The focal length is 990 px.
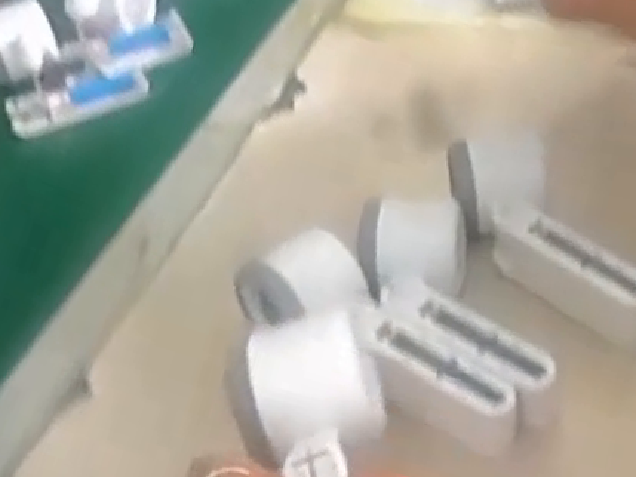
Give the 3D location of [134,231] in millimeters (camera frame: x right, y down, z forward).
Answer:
(-119, -4, 653)

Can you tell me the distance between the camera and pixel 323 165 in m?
0.67

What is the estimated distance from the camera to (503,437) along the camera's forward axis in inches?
18.90

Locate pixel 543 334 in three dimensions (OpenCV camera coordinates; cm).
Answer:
(12.3, 5.2, 54.0)

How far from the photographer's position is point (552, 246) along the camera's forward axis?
521 millimetres

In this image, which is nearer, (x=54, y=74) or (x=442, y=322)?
(x=442, y=322)

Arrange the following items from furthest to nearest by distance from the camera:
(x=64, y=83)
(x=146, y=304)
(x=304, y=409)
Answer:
(x=64, y=83)
(x=146, y=304)
(x=304, y=409)

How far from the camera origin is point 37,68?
77.2cm

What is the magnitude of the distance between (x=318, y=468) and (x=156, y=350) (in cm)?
21.8

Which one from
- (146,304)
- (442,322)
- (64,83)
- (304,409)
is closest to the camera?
(304,409)

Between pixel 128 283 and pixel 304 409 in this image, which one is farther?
pixel 128 283

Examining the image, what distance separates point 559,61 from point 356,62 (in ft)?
0.50

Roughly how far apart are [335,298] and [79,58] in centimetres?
38.3

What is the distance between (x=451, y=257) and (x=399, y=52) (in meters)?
0.28

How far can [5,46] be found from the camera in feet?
2.51

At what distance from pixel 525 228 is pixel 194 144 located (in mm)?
272

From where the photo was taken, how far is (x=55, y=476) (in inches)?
19.89

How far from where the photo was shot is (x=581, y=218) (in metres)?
0.60

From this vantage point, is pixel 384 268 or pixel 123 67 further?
pixel 123 67

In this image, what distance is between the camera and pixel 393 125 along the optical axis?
689mm

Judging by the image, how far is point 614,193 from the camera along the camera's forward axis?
0.61 m

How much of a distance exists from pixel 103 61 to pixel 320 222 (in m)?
0.27

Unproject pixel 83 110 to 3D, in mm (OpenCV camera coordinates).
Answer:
(-175, -96, 757)
